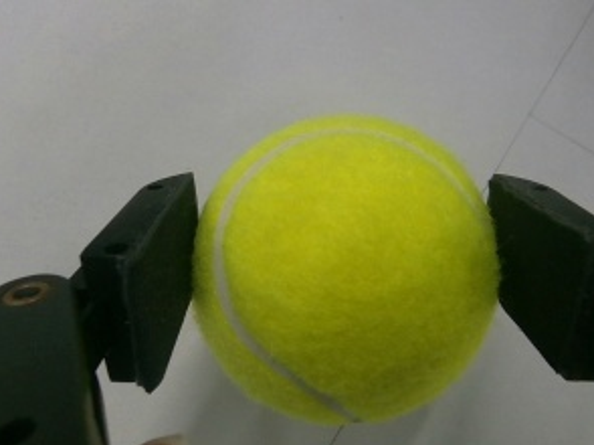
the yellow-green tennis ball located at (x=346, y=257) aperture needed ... 7 centimetres
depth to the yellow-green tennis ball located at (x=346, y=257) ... 8 centimetres
